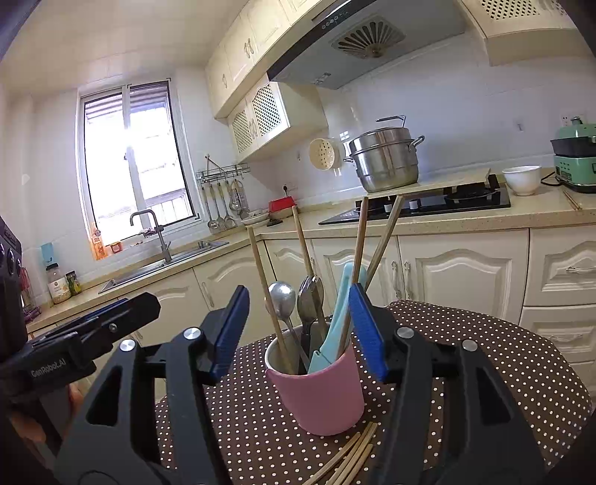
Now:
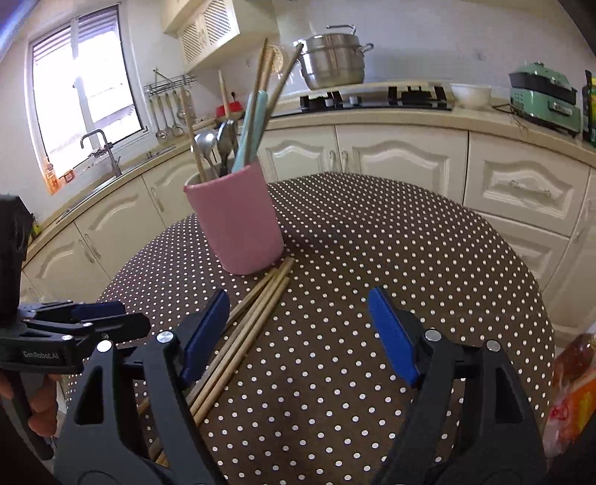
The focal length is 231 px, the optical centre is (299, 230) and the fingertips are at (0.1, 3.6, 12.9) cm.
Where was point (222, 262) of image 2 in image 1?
[297, 419]
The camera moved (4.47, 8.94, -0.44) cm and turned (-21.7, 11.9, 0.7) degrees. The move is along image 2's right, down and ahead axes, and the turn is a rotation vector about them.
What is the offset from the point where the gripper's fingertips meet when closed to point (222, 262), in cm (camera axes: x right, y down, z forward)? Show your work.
Match in image 1: (297, 419)
Lens distortion: too large to triangulate
Estimated depth ≈ 24.7 cm
Right of the camera ≈ -8.7 cm
Down from the camera ≈ 3.5 cm
From the fingertips = (right, down, depth) − fingertips = (-8.7, 3.5, 24.7) − (0.1, 3.6, 12.9) = (-8.8, -0.1, 11.8) cm
Between the fingers? no
